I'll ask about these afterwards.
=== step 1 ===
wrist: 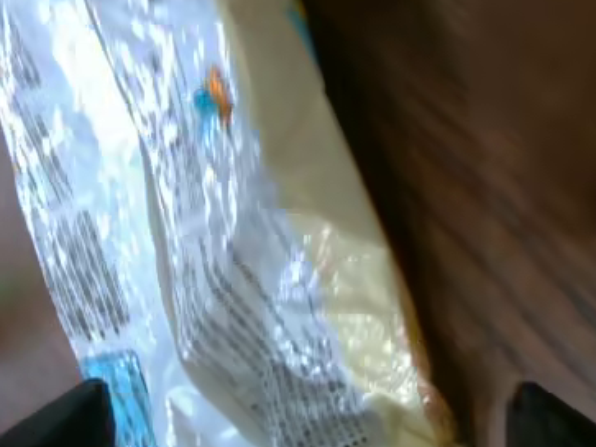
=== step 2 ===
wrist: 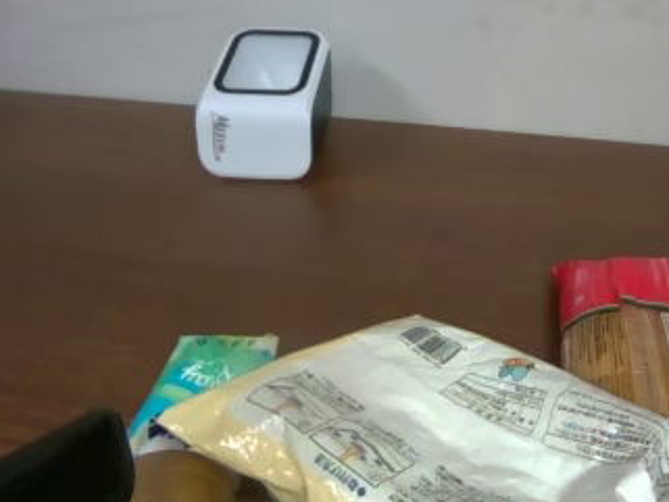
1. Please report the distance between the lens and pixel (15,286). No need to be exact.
18 in
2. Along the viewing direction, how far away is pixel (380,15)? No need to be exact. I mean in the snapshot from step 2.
24 in
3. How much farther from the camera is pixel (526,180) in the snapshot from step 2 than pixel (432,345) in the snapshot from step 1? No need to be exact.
16 in
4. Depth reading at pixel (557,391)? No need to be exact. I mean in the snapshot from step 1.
5 in
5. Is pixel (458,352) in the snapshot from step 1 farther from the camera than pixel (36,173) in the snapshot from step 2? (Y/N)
N
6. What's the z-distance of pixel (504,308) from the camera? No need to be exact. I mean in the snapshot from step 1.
5 in
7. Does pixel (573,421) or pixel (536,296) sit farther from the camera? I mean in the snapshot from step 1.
Pixel (536,296)
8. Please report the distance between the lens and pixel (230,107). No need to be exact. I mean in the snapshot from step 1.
4 in
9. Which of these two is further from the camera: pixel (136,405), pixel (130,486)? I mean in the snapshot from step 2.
Pixel (136,405)
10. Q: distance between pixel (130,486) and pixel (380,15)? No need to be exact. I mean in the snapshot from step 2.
22 in
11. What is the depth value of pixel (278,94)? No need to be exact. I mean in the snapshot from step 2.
21 in
